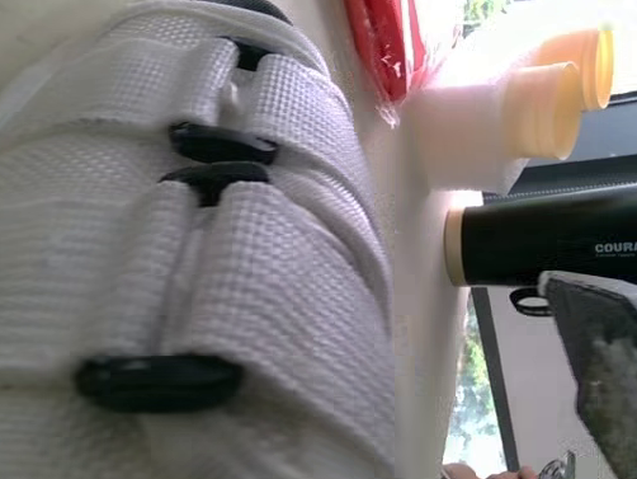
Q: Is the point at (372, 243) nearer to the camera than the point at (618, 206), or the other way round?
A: The point at (372, 243)
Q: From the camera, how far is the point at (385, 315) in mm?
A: About 94 mm
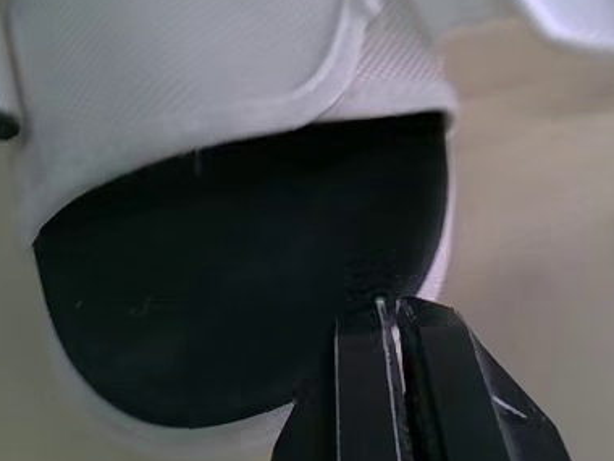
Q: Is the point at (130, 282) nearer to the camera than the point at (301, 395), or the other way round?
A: The point at (301, 395)
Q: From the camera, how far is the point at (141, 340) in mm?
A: About 109 mm
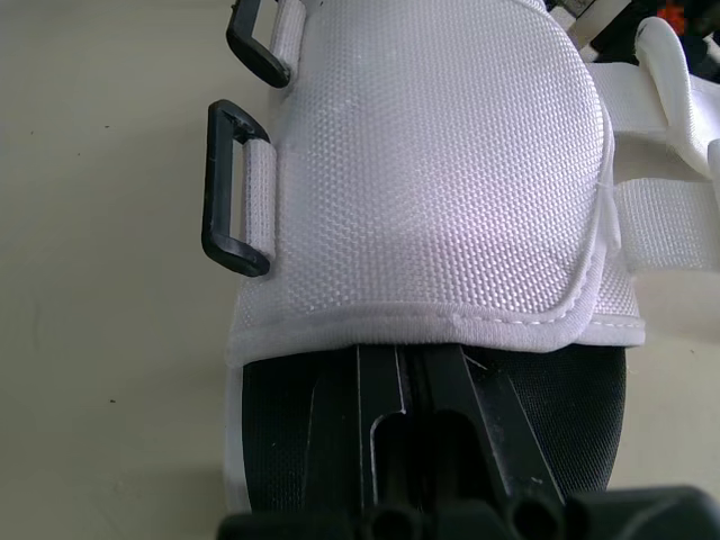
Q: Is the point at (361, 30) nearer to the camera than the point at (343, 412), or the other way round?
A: The point at (343, 412)
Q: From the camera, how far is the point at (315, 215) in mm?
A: About 79 mm
